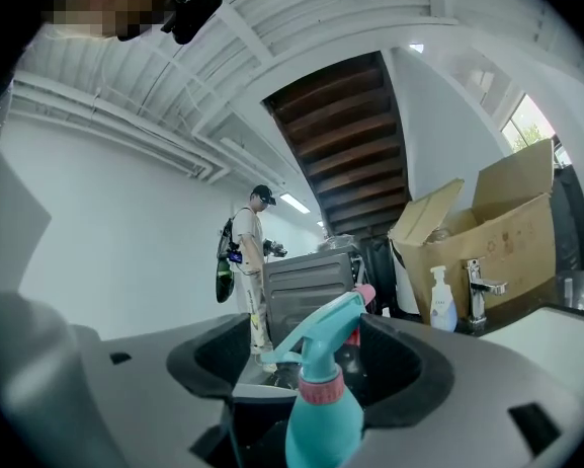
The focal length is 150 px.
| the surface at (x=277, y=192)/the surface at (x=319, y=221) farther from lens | The surface at (x=319, y=221). |
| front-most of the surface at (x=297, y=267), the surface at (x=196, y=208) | The surface at (x=297, y=267). |
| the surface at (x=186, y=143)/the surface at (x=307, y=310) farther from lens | The surface at (x=186, y=143). |
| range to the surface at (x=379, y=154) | 1.52 m. |
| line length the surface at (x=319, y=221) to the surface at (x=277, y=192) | 2.27 m. |
